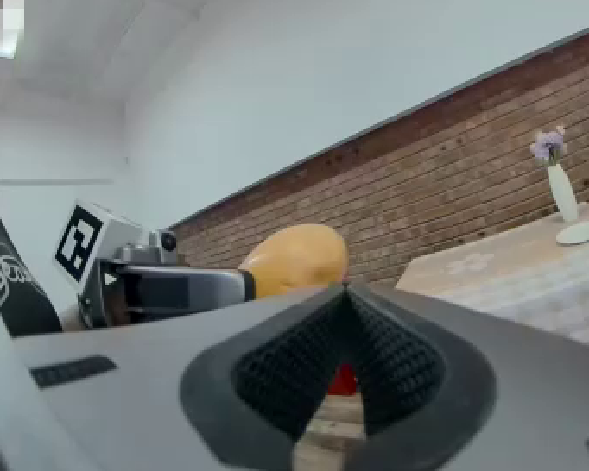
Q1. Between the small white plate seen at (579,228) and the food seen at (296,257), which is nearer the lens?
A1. The food

